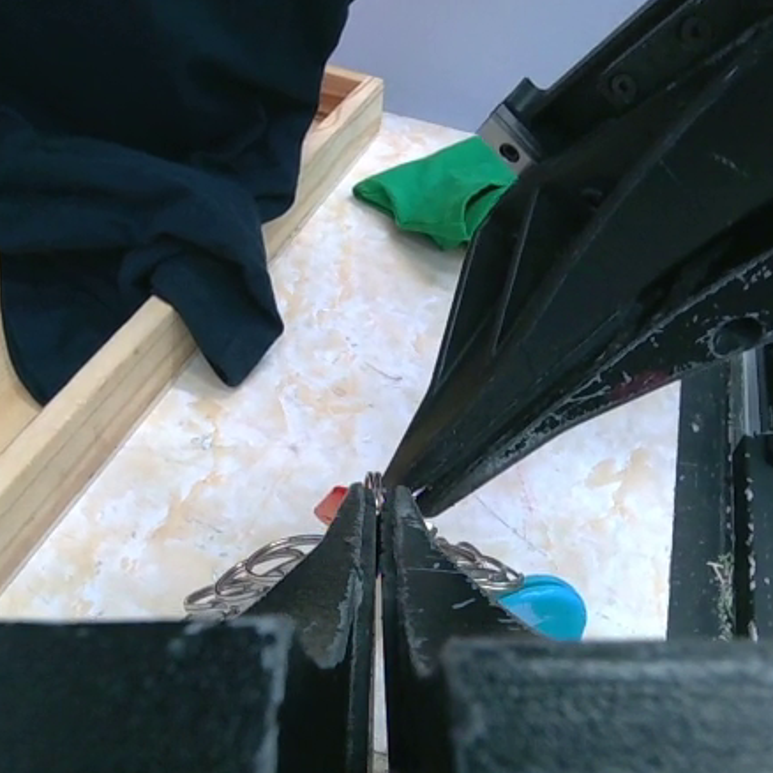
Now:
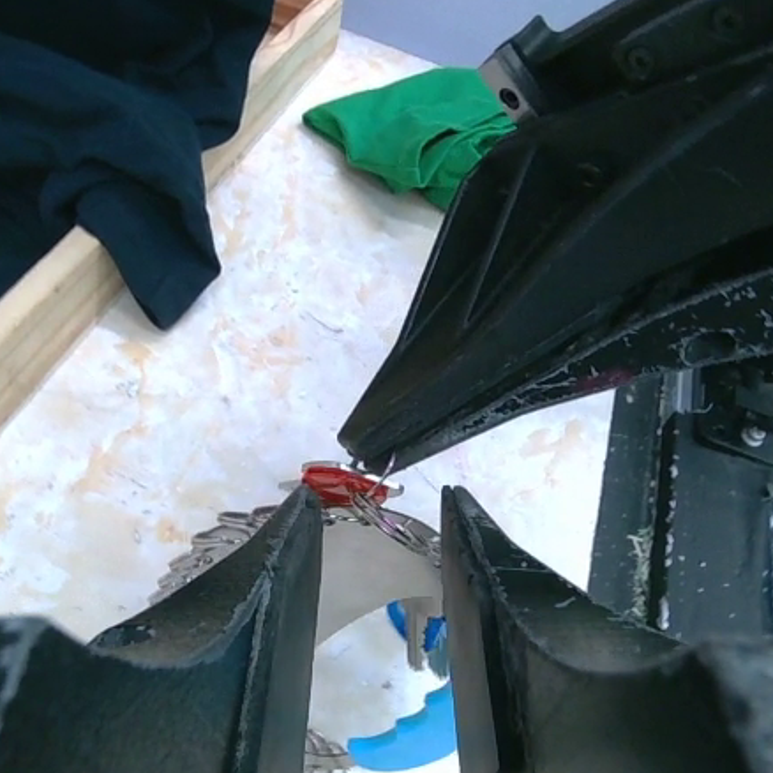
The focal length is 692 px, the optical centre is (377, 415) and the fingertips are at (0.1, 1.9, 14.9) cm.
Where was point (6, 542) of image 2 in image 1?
[94, 587]
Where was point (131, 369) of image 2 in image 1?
[204, 424]
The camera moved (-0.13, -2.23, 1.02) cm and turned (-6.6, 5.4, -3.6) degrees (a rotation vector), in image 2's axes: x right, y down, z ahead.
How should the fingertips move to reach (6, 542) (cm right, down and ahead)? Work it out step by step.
Same point in image 1: (94, 587)
Lens distortion: small
With the camera's turn undone = (94, 587) rotated by (6.6, -5.4, 3.6) degrees = (13, 490)
Shift in y = 490 - 542 = -52 px
Pixels from centre = 490 - 415 = 75 px
Depth = (focal length × move down - pixels from centre × move ahead) / shift = (692 × (-2.23) - 75 × 1.02) / (-52) = (-1543.16 - 76.5) / (-52) = -1619.66 / (-52) = 31.1 cm
Right of the camera ≈ -16.8 cm
Down from the camera ≈ 5.8 cm
From the fingertips = (right, down, depth) - fingertips = (-16.8, 5.8, 31.1) - (0.1, 1.9, 14.9) = (-16.9, 3.9, 16.2) cm
Would closing now pinch that exact spot? no
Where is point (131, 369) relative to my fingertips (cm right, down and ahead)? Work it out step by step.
Same point in image 1: (204, 424)
Lens distortion: small
With the camera's turn undone = (204, 424) rotated by (6.6, -5.4, 3.6) degrees = (134, 330)
Shift in y = 330 - 369 = -39 px
Pixels from centre = 330 - 415 = -85 px
Depth = (focal length × move down - pixels from centre × move ahead) / shift = (692 × (-2.23) - (-85) × 1.02) / (-39) = (-1543.16 - (-86.7)) / (-39) = -1456.46 / (-39) = 37.3 cm
Right of the camera = (x - centre x) × depth / focal length = (131 - 377) × 37.3 / 692 = -13.3 cm
Down from the camera = (y - centre y) × depth / focal length = (369 - 415) × 37.3 / 692 = -2.5 cm
From the fingertips = (right, down, depth) - fingertips = (-13.3, -2.5, 37.3) - (0.1, 1.9, 14.9) = (-13.4, -4.4, 22.4) cm
Would closing now pinch that exact spot? no
